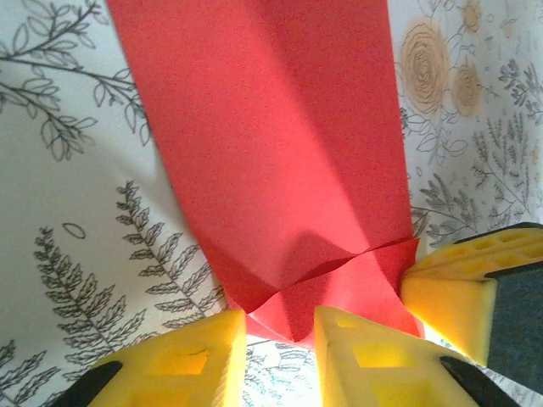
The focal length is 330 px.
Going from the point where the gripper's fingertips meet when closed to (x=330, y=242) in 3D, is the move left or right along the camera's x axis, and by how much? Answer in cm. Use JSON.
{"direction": "right", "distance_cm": 1.9}

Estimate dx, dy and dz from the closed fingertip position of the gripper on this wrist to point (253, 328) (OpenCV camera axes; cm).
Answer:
(-0.9, 0.5, 1.1)

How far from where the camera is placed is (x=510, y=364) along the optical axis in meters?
0.121

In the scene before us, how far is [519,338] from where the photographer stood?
0.118 m

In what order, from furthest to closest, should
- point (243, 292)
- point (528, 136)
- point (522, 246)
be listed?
point (528, 136) → point (522, 246) → point (243, 292)

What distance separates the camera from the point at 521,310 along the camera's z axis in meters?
0.116

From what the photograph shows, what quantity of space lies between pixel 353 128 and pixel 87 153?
0.295 ft

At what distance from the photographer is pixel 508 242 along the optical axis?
142 mm

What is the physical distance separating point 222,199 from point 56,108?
4.5 centimetres

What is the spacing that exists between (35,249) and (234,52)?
7.0cm

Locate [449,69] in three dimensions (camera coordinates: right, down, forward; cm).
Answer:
(8.7, -6.7, 16.3)

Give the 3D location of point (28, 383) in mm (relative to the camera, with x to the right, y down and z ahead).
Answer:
(-54, 39, 71)

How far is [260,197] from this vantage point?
0.337 feet

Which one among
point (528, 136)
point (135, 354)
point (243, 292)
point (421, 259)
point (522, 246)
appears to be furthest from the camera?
point (528, 136)

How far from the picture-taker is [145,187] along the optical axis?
8.2cm

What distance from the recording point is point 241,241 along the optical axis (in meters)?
0.100

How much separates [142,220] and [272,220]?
0.040 m

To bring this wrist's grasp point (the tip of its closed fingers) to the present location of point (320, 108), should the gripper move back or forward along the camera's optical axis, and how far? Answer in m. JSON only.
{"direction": "forward", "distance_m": 0.021}

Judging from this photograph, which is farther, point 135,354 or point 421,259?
point 421,259

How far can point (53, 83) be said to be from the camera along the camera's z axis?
0.228ft

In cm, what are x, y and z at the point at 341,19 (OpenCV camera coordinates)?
(2.4, -6.6, 11.7)

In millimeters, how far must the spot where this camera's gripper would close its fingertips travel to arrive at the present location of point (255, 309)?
14

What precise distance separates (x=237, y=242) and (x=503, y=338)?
0.341 feet

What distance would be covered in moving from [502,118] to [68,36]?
23.3 cm

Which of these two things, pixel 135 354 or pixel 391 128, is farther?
pixel 391 128

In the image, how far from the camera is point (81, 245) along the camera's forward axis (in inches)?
2.96

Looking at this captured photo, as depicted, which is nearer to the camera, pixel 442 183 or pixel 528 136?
pixel 442 183
